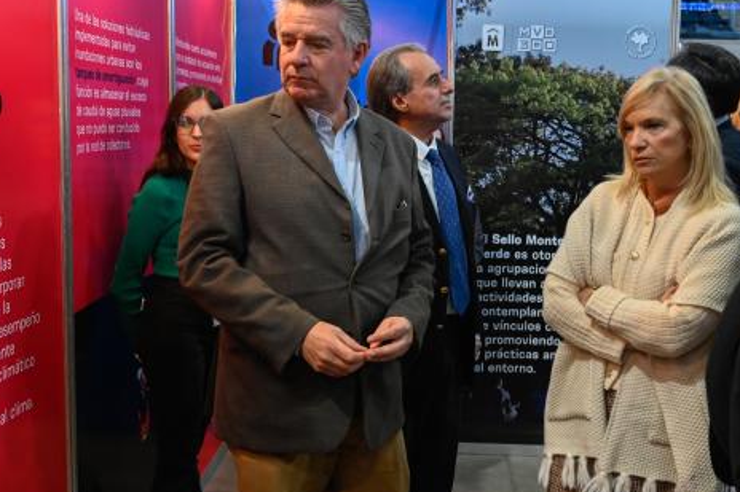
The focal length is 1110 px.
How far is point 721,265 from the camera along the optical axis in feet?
7.43

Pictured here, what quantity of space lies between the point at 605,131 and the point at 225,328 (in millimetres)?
2790

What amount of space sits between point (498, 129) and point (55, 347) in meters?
2.61

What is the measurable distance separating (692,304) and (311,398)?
0.78 metres

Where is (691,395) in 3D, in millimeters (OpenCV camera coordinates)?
(658, 308, 2302)

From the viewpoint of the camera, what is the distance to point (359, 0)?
92.1 inches

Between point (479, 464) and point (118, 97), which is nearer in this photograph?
point (118, 97)

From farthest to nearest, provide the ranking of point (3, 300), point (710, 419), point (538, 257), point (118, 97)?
point (538, 257)
point (118, 97)
point (3, 300)
point (710, 419)

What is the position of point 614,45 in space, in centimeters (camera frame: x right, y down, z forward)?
(101, -83, 470)

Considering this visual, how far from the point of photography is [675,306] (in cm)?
224

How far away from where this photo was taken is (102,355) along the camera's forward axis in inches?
115

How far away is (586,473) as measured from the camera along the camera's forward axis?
2.36m

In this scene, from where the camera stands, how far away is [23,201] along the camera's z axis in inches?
91.4

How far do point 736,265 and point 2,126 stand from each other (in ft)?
4.92

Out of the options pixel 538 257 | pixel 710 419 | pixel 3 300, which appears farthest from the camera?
pixel 538 257

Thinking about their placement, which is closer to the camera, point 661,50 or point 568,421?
point 568,421

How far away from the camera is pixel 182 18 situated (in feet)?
12.6

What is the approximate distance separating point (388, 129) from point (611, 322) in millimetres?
664

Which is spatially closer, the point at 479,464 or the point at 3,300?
the point at 3,300

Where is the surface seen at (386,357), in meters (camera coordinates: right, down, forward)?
(0.03, 0.23, 2.24)

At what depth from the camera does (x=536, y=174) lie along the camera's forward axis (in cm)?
471

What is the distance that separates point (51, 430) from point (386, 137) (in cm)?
102

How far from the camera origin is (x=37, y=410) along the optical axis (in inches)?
95.8
